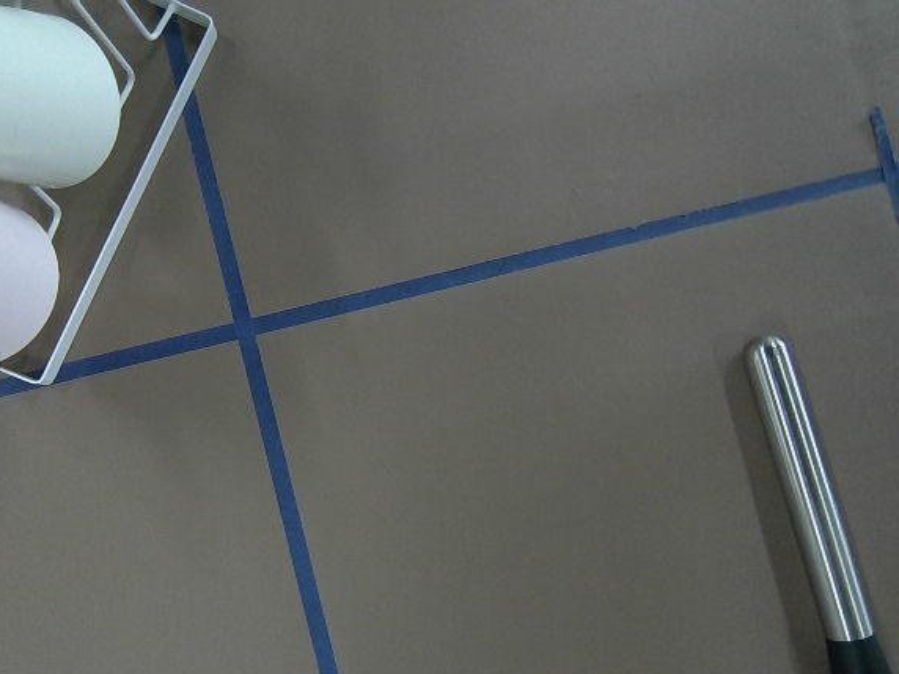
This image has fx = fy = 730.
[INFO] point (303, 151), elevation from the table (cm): 0.0
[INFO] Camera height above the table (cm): 41.3
